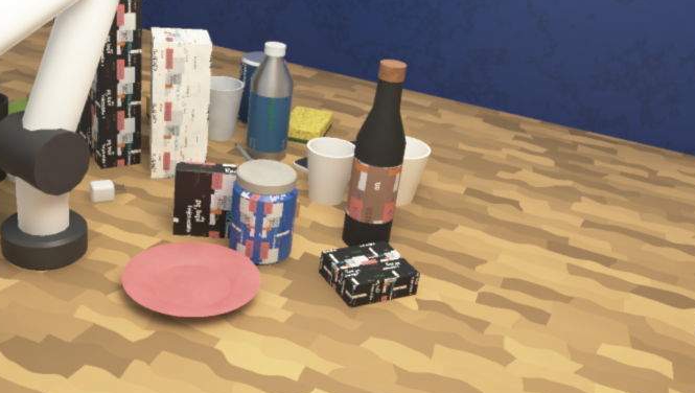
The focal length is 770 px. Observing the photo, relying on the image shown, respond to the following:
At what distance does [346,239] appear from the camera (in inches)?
37.54

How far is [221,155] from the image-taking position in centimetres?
114.9

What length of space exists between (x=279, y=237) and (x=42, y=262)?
25.8 cm

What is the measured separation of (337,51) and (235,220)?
0.782m

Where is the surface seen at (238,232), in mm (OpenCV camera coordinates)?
(-124, 41, 869)

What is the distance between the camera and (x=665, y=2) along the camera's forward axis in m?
1.333

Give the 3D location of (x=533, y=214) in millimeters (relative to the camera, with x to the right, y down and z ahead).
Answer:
(265, 26, 1103)

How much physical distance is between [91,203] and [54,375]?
33.3cm

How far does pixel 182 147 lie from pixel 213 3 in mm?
684

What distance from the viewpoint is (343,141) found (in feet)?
3.474

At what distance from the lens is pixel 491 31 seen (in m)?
1.451

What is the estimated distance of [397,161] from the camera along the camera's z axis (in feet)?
2.958

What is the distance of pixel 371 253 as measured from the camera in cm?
88.5

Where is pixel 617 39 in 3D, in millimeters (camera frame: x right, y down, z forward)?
(478, -279, 1381)

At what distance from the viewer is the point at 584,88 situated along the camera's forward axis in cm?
143.2

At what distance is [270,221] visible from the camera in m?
0.855
